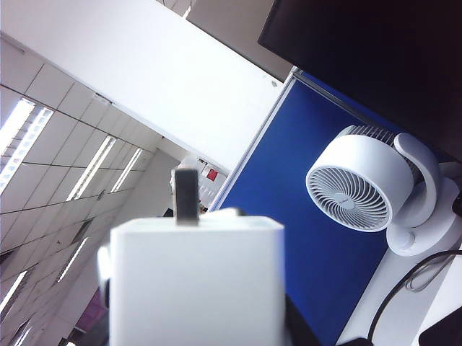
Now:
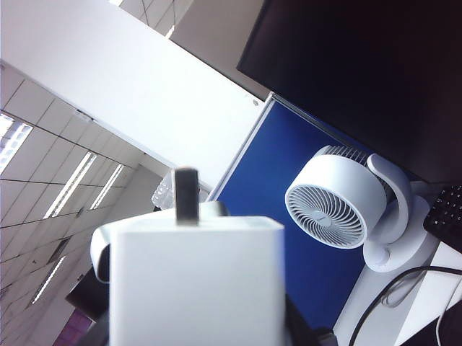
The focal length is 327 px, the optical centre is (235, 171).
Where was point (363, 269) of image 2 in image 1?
[386, 252]
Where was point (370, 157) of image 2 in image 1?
[397, 137]
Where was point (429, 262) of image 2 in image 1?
[458, 246]
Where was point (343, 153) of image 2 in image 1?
[369, 133]
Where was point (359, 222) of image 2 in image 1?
[383, 204]
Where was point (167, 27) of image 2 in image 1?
[184, 7]
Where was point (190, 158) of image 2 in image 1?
[209, 142]
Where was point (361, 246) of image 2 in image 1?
[384, 230]
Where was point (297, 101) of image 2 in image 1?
[322, 76]
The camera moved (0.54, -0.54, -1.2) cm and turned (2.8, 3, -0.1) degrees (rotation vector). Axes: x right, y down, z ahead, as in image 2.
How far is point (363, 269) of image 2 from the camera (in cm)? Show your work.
Same point in image 1: (386, 252)
Lens distortion: small
Without the rotation = (386, 252) rotated by (-2.8, -3, 0.1) degrees = (367, 267)
Disparity in x = 367 − 363 = 4 px, too small to triangulate
Estimated depth ≈ 76.7 cm
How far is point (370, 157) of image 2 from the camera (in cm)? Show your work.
Same point in image 1: (397, 137)
Lens distortion: small
Without the rotation = (397, 137) rotated by (-2.8, -3, 0.1) degrees = (376, 154)
Disparity in x = 376 − 370 = 6 px, too small to triangulate
Estimated depth ≈ 63.6 cm
